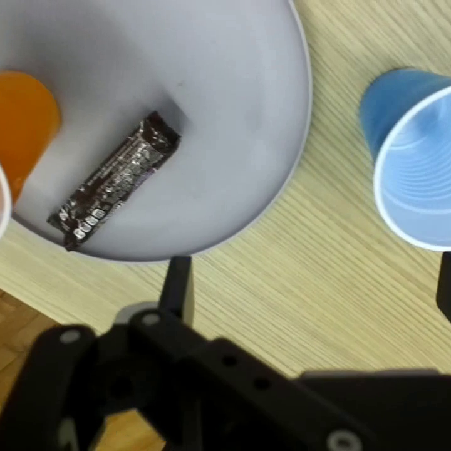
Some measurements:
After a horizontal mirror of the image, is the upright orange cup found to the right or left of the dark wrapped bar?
right

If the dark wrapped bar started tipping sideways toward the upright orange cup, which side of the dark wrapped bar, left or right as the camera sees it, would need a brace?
left

